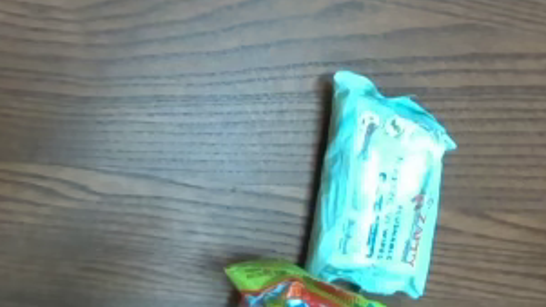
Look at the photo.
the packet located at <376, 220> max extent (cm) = 11.3
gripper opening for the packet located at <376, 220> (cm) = 6.9
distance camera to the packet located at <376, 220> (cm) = 33.9
